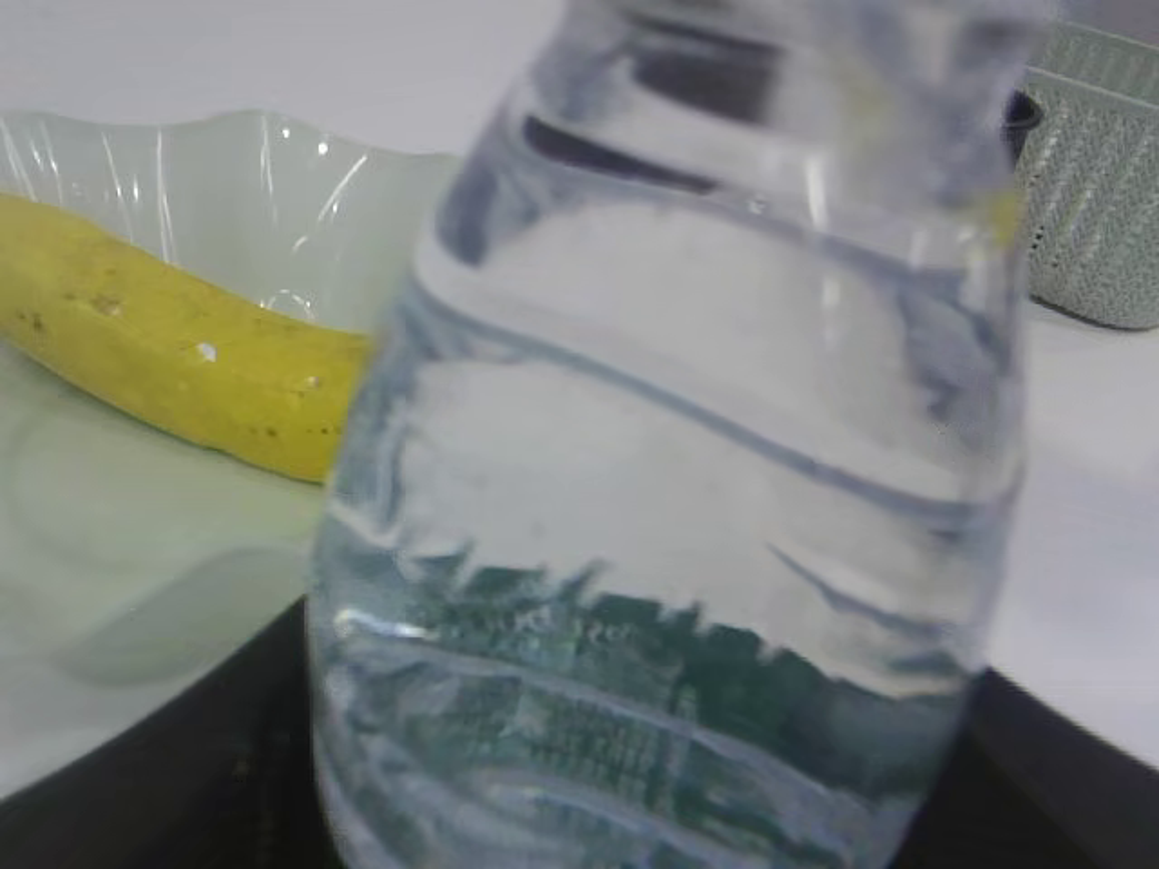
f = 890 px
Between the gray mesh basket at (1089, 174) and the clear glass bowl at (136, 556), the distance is 37.4 cm.
